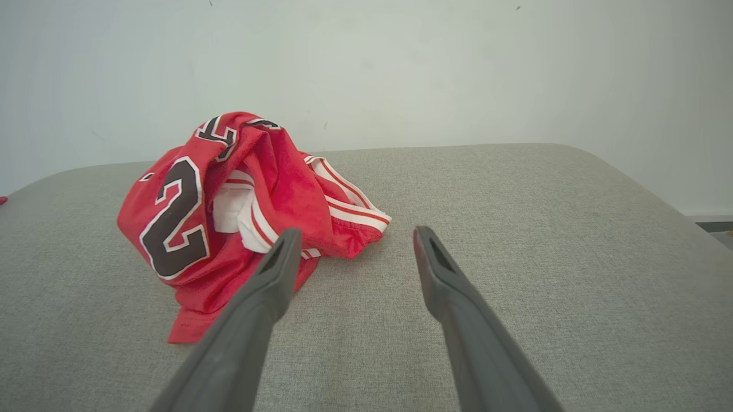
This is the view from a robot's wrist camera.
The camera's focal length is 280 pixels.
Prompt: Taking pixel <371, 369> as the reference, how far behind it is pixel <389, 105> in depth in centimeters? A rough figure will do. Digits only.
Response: 41

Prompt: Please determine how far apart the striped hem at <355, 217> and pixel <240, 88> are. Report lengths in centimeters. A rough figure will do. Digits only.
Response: 53

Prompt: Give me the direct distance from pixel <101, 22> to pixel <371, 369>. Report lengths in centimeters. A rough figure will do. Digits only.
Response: 83

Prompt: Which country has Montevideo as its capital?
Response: Uruguay

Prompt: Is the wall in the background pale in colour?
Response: Yes, the wall in the background is pale.

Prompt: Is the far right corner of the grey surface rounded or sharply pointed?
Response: The far right corner of the grey surface is rounded.

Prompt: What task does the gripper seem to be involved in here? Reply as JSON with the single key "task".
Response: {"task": "picking up or folding a crumpled red jersey"}

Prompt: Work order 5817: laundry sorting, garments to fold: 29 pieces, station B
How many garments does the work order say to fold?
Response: The work order says to fold 29 pieces.

